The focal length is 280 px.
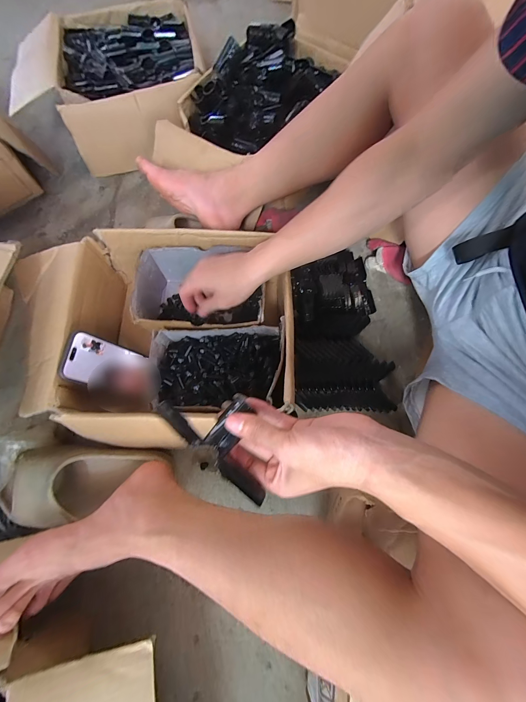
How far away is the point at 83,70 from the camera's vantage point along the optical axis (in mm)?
628

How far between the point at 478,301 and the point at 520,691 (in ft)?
1.251

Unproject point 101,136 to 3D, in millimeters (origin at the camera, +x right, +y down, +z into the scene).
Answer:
(-351, -468, 601)

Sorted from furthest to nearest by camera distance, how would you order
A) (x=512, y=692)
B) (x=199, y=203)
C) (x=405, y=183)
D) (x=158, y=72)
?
(x=158, y=72) → (x=199, y=203) → (x=405, y=183) → (x=512, y=692)

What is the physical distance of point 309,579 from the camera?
0.260 metres

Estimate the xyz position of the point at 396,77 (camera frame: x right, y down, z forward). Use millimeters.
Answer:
(192, -392, 396)

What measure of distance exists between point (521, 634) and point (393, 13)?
2.704 feet

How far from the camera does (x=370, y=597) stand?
239 mm

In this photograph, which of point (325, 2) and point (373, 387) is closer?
point (373, 387)

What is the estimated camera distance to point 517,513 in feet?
0.645

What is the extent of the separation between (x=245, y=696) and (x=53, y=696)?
0.768 feet

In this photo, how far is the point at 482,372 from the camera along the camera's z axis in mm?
367

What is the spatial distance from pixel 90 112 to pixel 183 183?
284 mm

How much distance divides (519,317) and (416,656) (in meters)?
0.348

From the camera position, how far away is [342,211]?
13.43 inches

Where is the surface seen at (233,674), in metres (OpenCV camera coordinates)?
(-0.040, 0.433, 0.369)

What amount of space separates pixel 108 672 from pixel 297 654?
20.0 cm

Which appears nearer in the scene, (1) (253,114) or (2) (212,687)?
(2) (212,687)

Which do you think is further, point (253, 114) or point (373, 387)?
point (253, 114)

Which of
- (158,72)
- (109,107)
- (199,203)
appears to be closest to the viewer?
(199,203)

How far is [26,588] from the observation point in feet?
1.029

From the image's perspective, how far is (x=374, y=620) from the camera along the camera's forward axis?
8.98 inches

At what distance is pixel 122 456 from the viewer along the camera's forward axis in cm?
42.2
